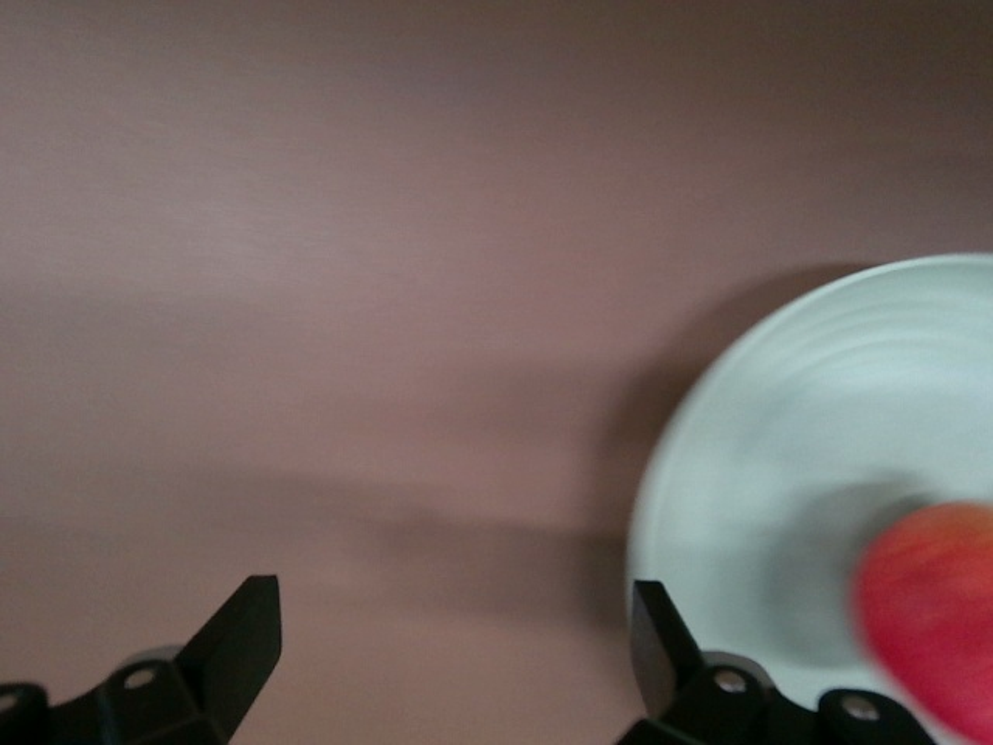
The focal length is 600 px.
How far to the side of the end effector does the round red fruit at pixel [931, 606] lie, in meters? A rough figure will do. Digits only. Count left as positive. -0.16
Compute the distance along the gripper's forward axis from the finger tips to the round red fruit at pixel [931, 606]. Give it in meters. A rough figure will do. Digits only. 0.03
For alignment with the round red fruit at pixel [931, 606], how much vertical motion in the tool frame does the gripper need, in meters? A rough figure will do. Digits only. Count up as positive. -0.02
